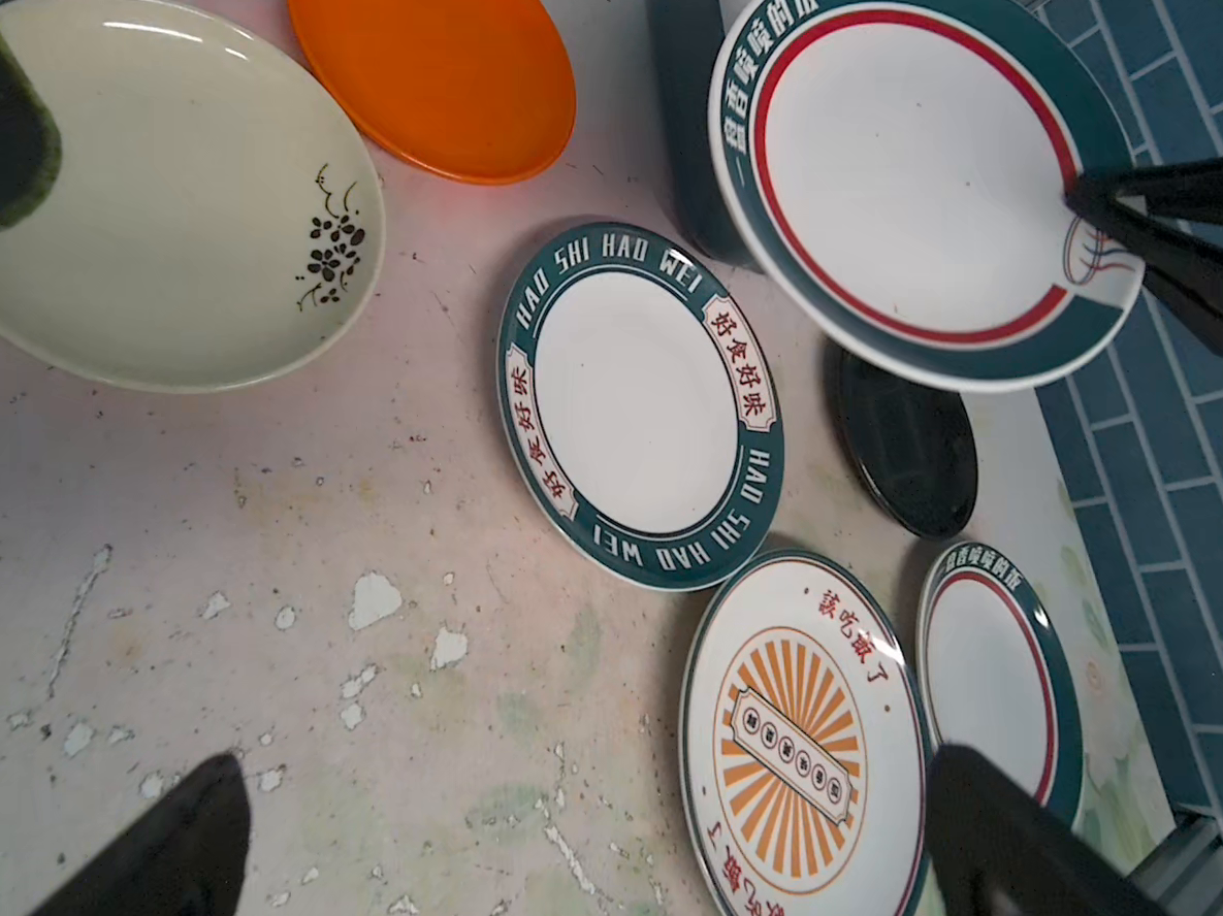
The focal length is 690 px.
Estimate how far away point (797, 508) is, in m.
0.42
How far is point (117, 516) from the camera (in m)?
0.23
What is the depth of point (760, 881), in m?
0.32
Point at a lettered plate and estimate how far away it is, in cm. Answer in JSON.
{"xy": [635, 384], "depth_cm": 37.1}
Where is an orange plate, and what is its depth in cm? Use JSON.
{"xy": [428, 35], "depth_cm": 36.1}
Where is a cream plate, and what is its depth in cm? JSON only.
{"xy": [139, 177], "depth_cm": 26.5}
